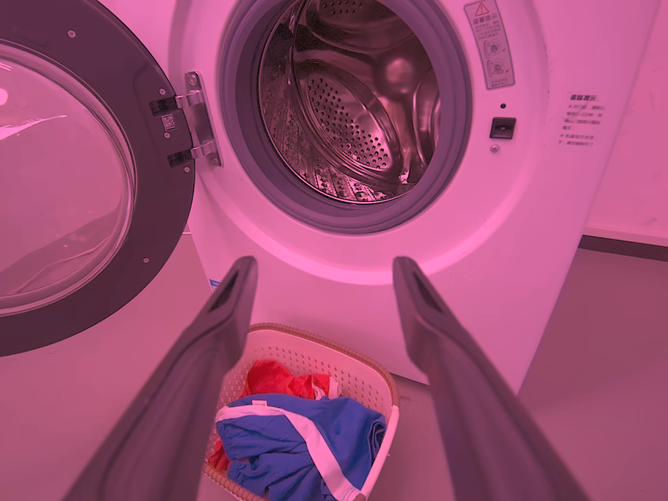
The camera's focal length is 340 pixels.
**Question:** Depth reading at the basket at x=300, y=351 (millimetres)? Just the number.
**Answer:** 600

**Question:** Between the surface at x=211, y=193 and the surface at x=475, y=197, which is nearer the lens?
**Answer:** surface at x=475, y=197

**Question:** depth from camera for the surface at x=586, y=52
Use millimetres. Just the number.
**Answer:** 289

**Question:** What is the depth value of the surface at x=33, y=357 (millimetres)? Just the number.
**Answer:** 771

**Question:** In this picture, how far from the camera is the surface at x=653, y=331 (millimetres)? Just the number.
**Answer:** 727

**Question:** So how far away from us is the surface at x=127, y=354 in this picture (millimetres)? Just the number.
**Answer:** 763

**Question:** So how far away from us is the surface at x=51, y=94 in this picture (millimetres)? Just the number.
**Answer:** 357

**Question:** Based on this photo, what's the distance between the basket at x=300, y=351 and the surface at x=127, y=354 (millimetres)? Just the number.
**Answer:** 449

